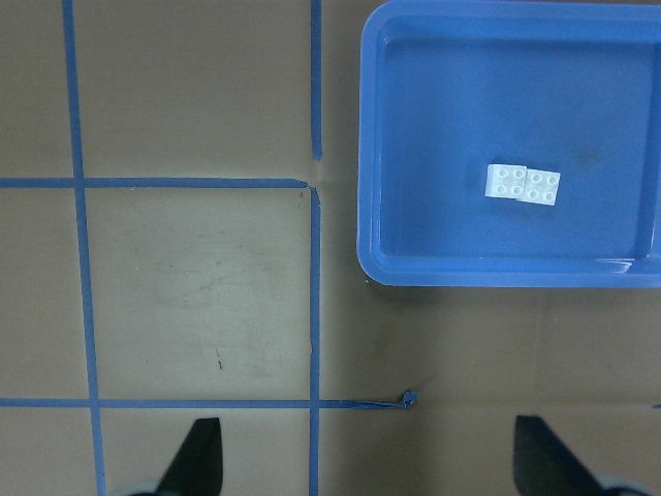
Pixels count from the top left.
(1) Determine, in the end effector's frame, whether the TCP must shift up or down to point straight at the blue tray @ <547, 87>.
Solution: up
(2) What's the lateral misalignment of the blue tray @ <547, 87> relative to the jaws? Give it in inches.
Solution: right 8 inches
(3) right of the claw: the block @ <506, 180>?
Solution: yes
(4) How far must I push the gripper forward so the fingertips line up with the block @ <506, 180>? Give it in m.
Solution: 0.32 metres
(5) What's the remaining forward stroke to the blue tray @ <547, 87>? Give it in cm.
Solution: 33 centimetres
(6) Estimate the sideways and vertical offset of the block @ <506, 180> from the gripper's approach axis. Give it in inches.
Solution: right 6 inches; up 4 inches
